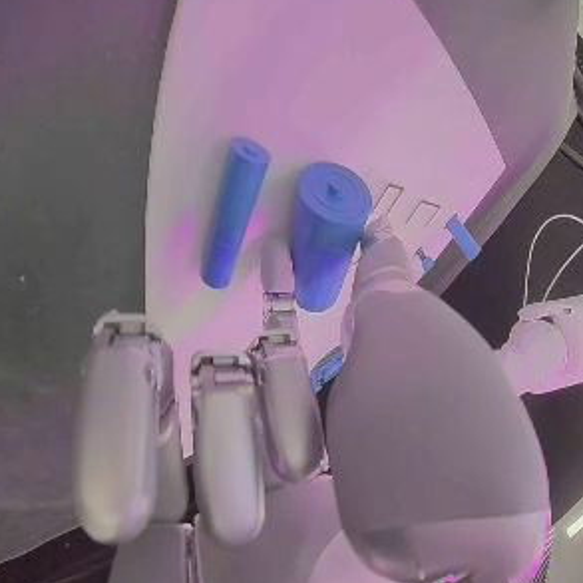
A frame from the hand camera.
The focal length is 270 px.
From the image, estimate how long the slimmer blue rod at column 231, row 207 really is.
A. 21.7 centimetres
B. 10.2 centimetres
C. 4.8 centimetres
C.
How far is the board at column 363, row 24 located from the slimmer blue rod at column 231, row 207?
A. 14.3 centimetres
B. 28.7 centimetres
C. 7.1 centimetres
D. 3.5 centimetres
C.
